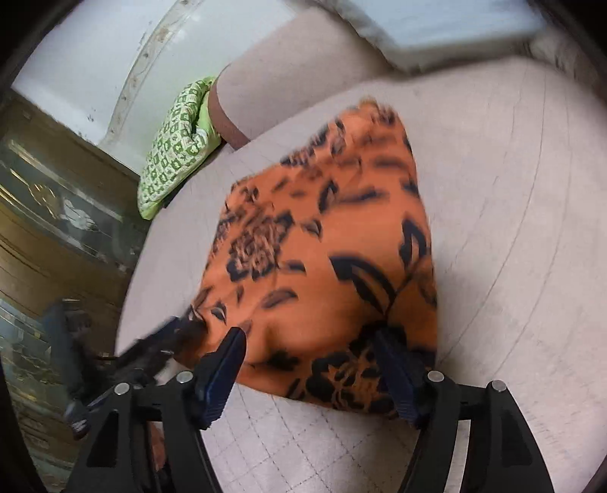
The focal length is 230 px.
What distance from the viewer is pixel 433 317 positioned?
0.117 metres

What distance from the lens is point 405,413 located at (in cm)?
6.5

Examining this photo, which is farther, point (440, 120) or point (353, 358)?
point (440, 120)

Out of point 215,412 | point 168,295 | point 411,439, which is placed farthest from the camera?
point 168,295

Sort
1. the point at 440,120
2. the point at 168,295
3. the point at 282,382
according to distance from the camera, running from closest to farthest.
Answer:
the point at 282,382, the point at 440,120, the point at 168,295

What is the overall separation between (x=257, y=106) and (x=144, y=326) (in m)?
0.557

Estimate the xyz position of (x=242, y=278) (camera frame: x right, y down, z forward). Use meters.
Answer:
(-0.054, 0.013, 0.198)

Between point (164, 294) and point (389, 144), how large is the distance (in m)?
0.439

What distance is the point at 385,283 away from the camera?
127 mm

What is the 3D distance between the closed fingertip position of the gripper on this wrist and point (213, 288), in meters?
0.129

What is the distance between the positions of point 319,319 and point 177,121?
0.730 meters

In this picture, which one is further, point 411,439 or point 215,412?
point 411,439

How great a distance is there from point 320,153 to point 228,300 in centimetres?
17.6

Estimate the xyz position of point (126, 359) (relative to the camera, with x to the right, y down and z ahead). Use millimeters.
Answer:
(-145, 78, 139)

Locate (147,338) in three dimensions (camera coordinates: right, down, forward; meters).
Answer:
(-0.139, 0.065, 0.165)

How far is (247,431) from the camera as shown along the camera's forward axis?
0.172 meters

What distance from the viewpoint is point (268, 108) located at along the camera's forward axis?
45.4 centimetres

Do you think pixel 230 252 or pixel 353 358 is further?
pixel 230 252

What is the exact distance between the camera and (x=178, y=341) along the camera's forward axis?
7.09 inches

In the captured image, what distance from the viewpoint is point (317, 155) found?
0.771 feet

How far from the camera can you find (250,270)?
0.643 ft

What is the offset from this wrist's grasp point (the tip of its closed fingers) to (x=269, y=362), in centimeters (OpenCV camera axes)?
(-2.5, 2.9, 1.8)

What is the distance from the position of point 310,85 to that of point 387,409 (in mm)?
536

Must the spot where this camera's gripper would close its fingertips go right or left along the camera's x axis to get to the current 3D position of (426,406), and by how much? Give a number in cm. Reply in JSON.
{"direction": "right", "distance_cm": 3.8}

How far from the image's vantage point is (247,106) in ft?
1.515

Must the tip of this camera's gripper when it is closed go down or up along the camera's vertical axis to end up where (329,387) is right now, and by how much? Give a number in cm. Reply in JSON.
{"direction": "down", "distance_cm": 3.9}

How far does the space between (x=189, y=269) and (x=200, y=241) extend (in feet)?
0.177
